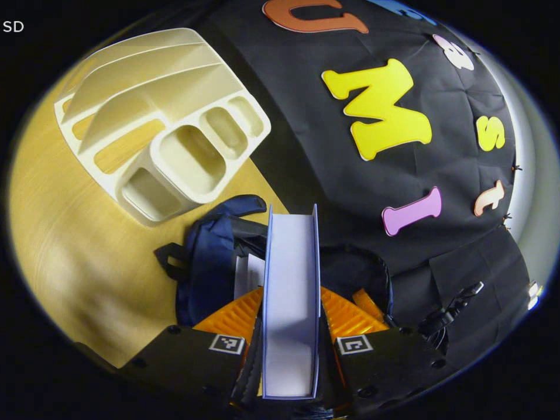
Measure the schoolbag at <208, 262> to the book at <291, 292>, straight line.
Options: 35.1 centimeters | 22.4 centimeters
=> 22.4 centimeters
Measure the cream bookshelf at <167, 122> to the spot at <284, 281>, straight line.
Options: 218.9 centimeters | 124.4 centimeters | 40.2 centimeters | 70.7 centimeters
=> 40.2 centimeters
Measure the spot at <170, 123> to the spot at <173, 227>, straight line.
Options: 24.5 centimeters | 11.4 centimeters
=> 24.5 centimeters
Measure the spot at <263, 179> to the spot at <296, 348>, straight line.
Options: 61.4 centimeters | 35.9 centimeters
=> 61.4 centimeters
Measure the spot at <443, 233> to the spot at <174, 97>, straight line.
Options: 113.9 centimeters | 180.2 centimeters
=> 113.9 centimeters
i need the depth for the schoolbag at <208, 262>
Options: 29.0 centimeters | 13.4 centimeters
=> 29.0 centimeters
